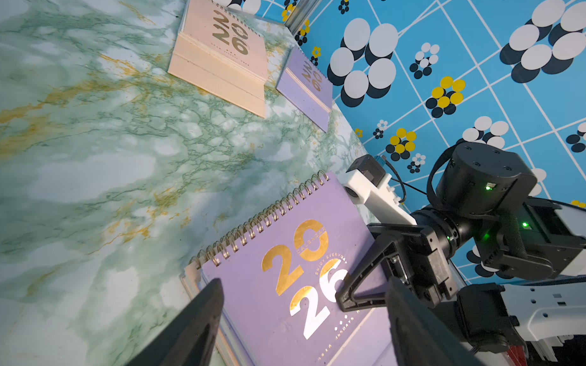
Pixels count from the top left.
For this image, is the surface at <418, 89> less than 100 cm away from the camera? Yes.
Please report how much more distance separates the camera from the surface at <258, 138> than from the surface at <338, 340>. I'd say 14.7 cm.
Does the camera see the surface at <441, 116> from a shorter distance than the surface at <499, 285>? No.
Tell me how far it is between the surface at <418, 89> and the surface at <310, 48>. About 36.5 cm, straight-line.
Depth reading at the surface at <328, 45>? About 66.2 cm from the camera.
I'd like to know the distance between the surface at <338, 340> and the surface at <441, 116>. Estimated: 60.8 cm.
